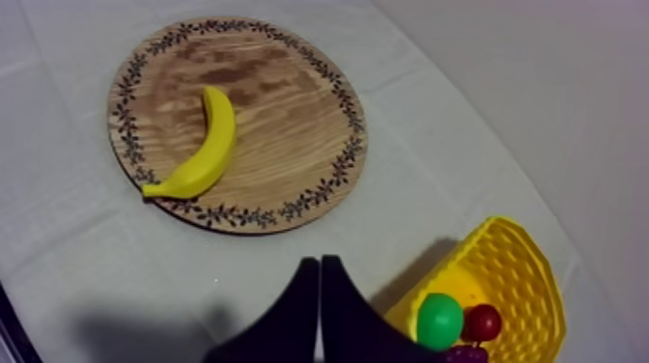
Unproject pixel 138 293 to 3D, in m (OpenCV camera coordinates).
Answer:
(-0.170, 0.095, 0.282)

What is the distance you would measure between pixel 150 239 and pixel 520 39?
0.578 m

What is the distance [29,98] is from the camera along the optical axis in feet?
0.988

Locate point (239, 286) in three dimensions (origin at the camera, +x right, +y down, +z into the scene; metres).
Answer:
(-0.087, 0.093, 0.325)

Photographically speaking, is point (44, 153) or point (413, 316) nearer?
point (413, 316)

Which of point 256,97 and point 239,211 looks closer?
point 239,211

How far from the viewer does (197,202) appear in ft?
1.090

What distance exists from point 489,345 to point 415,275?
0.447ft

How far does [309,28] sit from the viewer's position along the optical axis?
1.715 feet

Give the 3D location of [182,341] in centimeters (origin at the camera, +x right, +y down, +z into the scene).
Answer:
(-13.1, 13.5, 28.1)

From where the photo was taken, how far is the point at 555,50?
0.482 meters

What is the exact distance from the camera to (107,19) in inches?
15.16

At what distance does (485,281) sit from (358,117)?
260 millimetres

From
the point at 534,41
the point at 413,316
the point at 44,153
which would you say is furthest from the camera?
the point at 534,41

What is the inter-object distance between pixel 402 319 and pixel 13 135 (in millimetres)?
413

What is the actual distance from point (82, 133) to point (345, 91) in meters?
0.320

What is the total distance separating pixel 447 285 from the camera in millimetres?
417

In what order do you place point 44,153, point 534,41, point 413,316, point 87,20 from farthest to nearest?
point 534,41 → point 87,20 → point 44,153 → point 413,316

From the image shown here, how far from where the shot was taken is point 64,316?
24.3 cm

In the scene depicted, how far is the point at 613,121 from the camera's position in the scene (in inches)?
18.12

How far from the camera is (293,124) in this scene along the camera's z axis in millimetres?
428

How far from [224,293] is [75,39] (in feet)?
1.159

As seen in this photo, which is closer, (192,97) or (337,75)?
(192,97)
